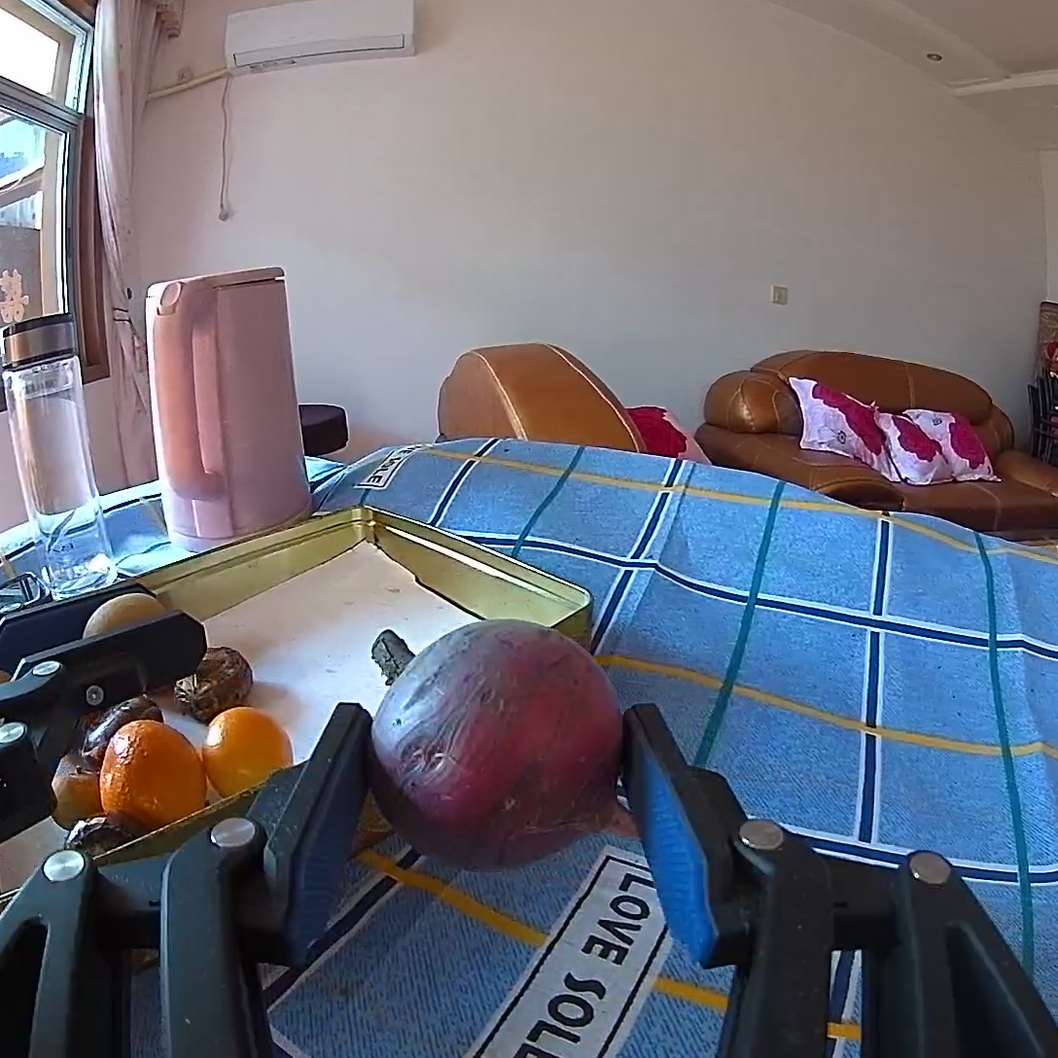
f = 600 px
Trimming the image upward from its lower edge, which of the pink kettle or the large dark red fruit near (493, 759) is the last to be trimmed off?
Answer: the pink kettle
To bring the pink kettle horizontally closer to the large dark red fruit near (493, 759), is moving it rightward in the image the wrong way?
Answer: no
If I tell you to grab whichever is farther right in the image, which do you take, the pink kettle or the large dark red fruit near (493, 759)?
Answer: the large dark red fruit
